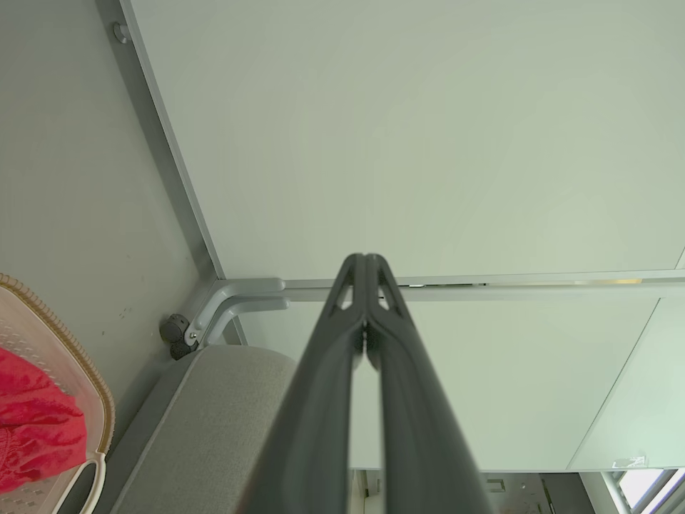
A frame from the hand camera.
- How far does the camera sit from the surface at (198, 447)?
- 22.7 inches
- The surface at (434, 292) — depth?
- 36.1 inches
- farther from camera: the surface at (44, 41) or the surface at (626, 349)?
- The surface at (626, 349)
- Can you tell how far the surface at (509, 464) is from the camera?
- 54.8 inches
